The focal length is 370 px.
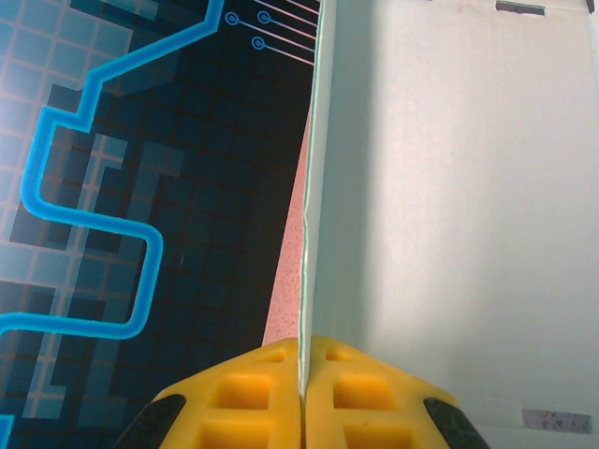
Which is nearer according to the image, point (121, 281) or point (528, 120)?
point (528, 120)

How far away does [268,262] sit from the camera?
1.526ft

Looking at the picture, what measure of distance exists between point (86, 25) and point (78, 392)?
0.41 metres

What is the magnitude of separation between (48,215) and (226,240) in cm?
19.2

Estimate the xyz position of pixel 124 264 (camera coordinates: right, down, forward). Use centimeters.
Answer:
(-19.8, 4.6, 41.0)

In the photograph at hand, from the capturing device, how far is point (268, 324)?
45.2 cm

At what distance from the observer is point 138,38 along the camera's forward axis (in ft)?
1.39

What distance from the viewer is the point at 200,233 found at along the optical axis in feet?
1.44

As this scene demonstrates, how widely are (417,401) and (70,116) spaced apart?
0.46m

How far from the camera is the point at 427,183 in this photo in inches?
4.73

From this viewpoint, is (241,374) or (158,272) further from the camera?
(158,272)

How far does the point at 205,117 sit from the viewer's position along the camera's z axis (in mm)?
445

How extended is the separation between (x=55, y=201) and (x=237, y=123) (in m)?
0.22

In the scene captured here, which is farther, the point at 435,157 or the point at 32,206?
the point at 32,206

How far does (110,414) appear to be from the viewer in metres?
0.40

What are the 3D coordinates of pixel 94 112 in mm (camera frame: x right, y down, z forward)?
(-230, -125, 405)

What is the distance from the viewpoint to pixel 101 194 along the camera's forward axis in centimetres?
40.5
